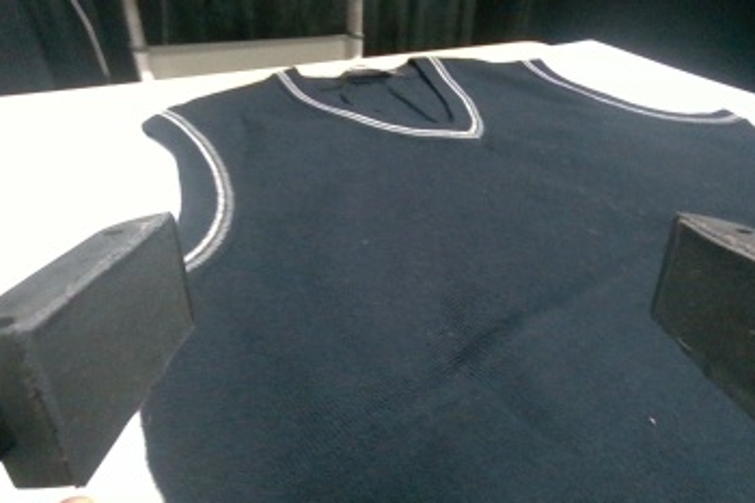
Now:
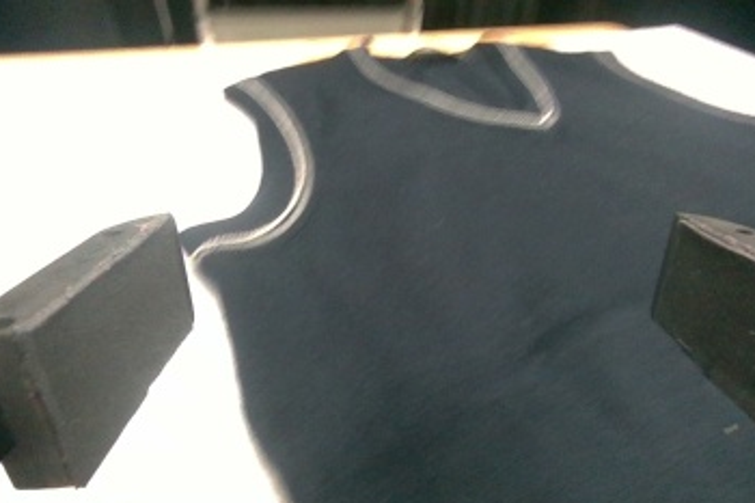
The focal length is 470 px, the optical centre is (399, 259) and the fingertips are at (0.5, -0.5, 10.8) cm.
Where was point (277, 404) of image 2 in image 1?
[185, 445]
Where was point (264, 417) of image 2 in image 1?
[170, 461]
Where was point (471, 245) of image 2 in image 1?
[398, 258]
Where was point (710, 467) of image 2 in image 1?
[634, 461]
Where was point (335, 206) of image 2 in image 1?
[258, 230]
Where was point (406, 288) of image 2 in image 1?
[329, 309]
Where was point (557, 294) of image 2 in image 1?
[484, 303]
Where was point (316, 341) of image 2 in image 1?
[232, 372]
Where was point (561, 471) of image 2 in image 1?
[486, 482]
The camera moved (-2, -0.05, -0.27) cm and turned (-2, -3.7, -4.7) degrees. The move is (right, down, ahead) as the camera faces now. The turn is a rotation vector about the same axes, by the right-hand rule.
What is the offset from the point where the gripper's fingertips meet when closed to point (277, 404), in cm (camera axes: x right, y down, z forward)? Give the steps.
Same point in image 1: (185, 445)
Lens distortion: small
Without the rotation = (185, 445) rotated by (2, 3.7, 4.7) degrees = (210, 405)
Parallax in x = 210 - 277 = -67 px
Pixels from centre = 210 - 399 = -189 px
Depth = (focal length * move right - pixels from centre * move ahead) / parallax = (470 * (-2) - (-189) * (-0.27)) / (-67) = (-940 - 51.03) / (-67) = -991.03 / (-67) = 14.8 cm
Right of the camera = (x - centre x) * depth / focal length = (277 - 399) * 14.8 / 470 = -3.8 cm
Down from the camera = (y - centre y) * depth / focal length = (404 - 259) * 14.8 / 470 = 4.6 cm
From the fingertips = (right, down, depth) - fingertips = (-3.8, 4.6, 14.8) - (0.5, -0.5, 10.8) = (-4.3, 5.1, 4.0) cm
Would closing now pinch that exact spot? no
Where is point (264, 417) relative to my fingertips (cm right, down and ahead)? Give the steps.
Same point in image 1: (170, 461)
Lens distortion: small
Without the rotation = (170, 461) rotated by (2, 3.7, 4.7) degrees = (195, 419)
Parallax in x = 195 - 264 = -69 px
Pixels from centre = 195 - 399 = -204 px
Depth = (focal length * move right - pixels from centre * move ahead) / parallax = (470 * (-2) - (-204) * (-0.27)) / (-69) = (-940 - 55.08) / (-69) = -995.08 / (-69) = 14.4 cm
Right of the camera = (x - centre x) * depth / focal length = (264 - 399) * 14.4 / 470 = -4.1 cm
Down from the camera = (y - centre y) * depth / focal length = (417 - 259) * 14.4 / 470 = 4.8 cm
From the fingertips = (right, down, depth) - fingertips = (-4.1, 4.8, 14.4) - (0.5, -0.5, 10.8) = (-4.6, 5.3, 3.6) cm
Would closing now pinch that exact spot? no
